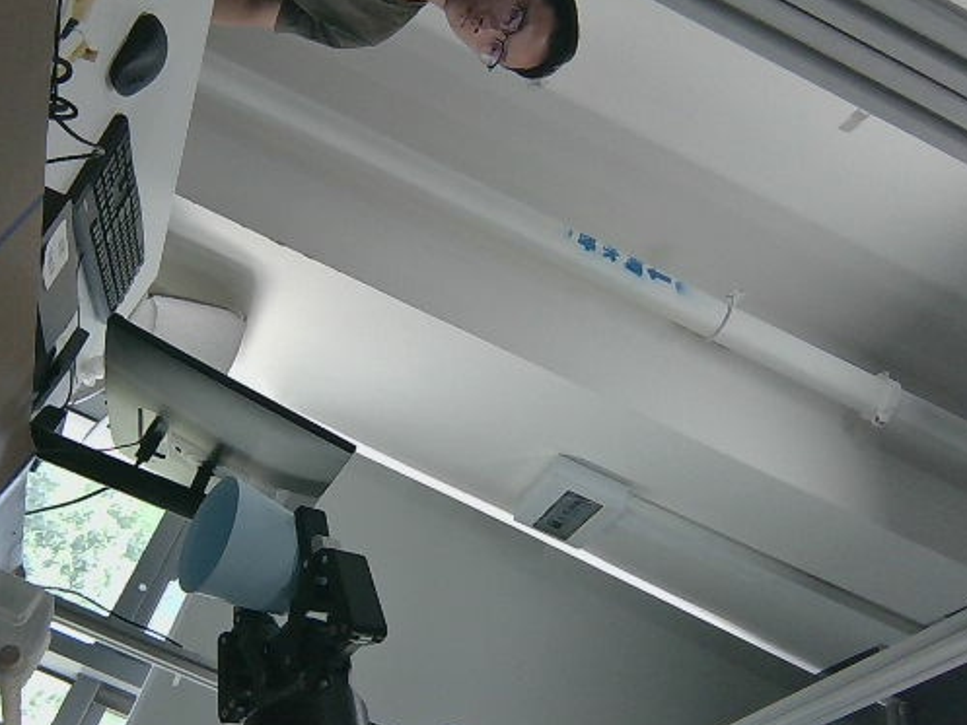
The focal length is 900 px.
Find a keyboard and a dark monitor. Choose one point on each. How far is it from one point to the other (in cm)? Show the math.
Keyboard: at (104, 195), depth ≈ 118.7 cm
Dark monitor: at (224, 426), depth ≈ 110.6 cm
Gap in the image plane ≈ 34.7 cm
Depth gap = 118.7 - 110.6 = 8.1 cm
Distance = sqrt(gap in the image plane^2 + depth gap^2) = sqrt(34.7^2 + 8.1^2) = 35.6 cm
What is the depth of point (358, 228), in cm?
248.0
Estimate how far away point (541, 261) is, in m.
2.605
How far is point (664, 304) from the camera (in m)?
2.563
